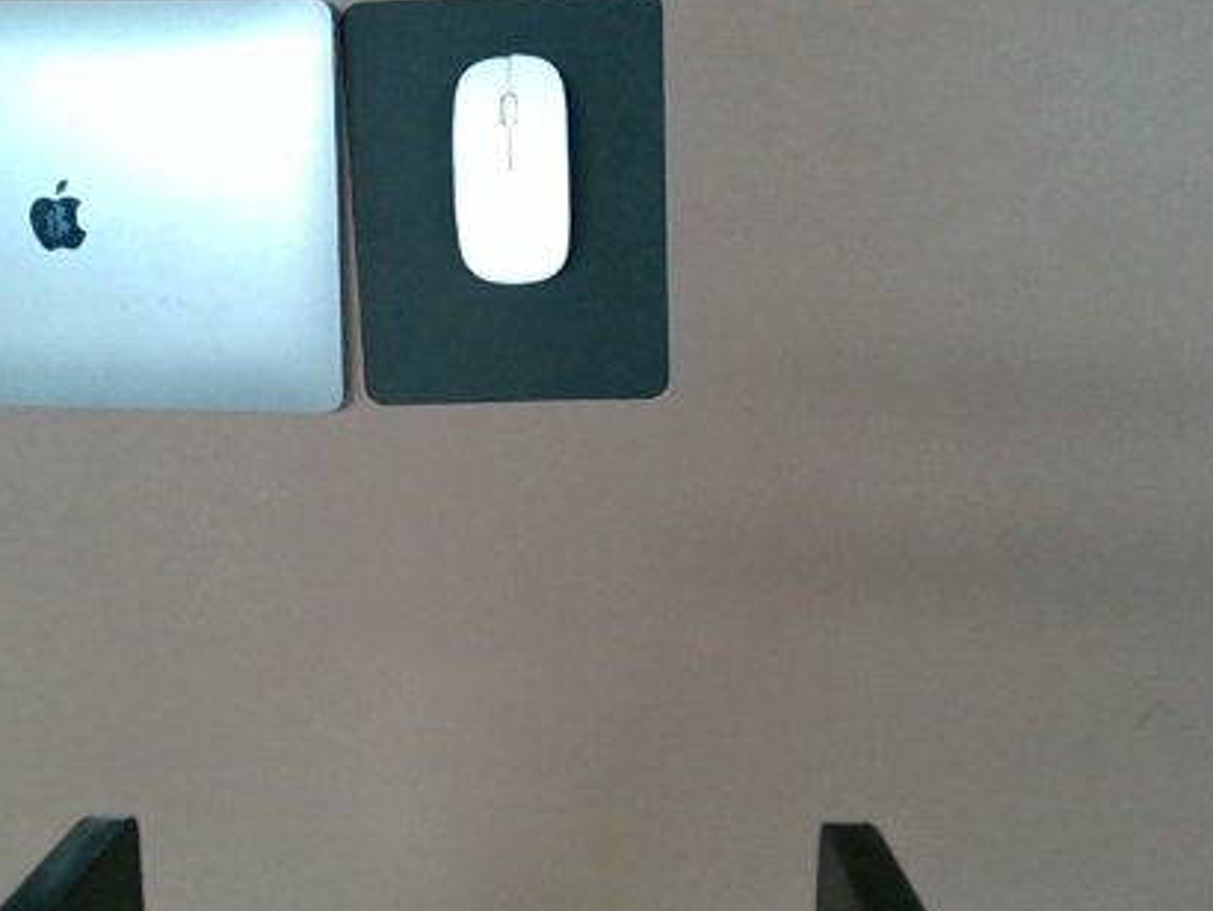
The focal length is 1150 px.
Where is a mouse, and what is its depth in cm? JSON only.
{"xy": [513, 96], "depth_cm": 58.2}
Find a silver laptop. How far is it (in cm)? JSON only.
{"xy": [51, 199], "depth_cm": 60.5}
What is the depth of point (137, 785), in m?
0.684
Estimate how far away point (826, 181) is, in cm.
58.8
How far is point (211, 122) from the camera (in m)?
0.590
